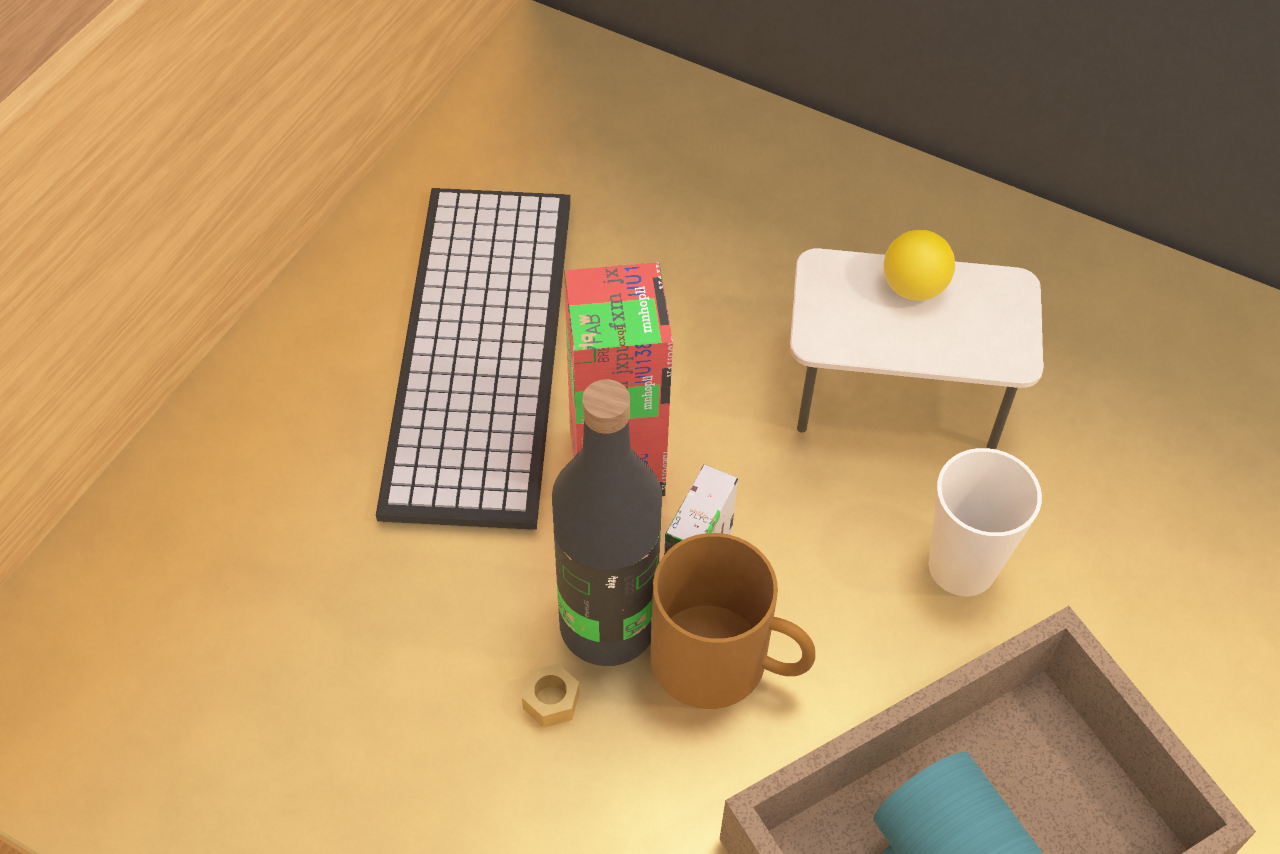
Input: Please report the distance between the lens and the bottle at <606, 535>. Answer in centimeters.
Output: 108 cm
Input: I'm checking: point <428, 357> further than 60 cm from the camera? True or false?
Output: true
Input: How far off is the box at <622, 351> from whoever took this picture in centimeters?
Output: 115 cm
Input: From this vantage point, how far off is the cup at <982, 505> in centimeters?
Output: 126 cm
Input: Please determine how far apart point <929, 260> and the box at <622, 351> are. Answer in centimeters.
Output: 27 cm
